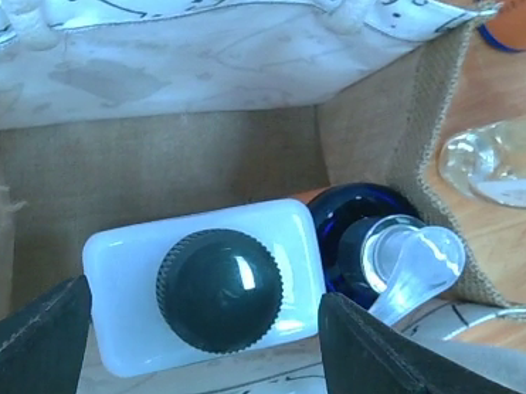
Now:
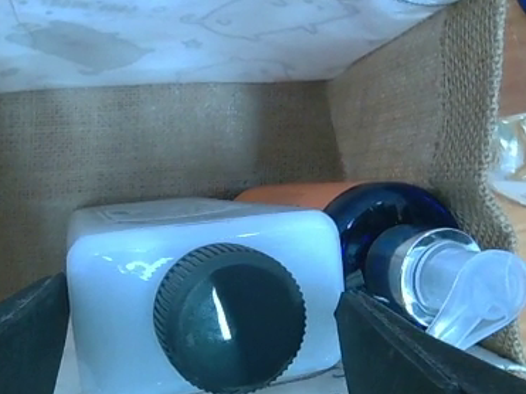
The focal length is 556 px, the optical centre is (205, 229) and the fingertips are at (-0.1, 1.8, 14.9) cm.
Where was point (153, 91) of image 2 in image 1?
[165, 120]
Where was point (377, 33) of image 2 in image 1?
[367, 63]
